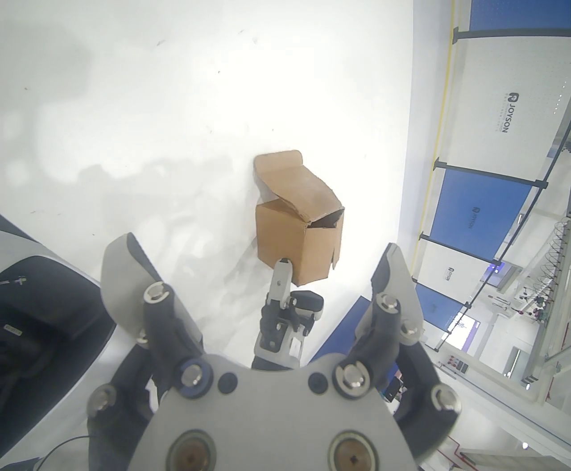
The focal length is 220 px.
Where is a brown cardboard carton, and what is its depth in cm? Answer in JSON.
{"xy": [300, 226], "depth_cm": 22.5}
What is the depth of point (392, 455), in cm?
4.6
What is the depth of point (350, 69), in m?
0.290
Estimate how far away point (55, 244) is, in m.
0.154
